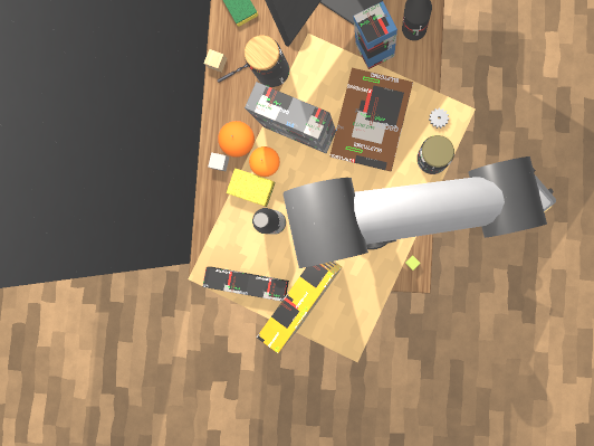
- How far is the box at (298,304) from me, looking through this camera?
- 1.16 m.
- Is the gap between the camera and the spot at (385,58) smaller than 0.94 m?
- No.
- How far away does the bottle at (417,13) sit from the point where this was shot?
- 1.29 m.
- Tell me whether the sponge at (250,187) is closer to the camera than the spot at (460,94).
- Yes.
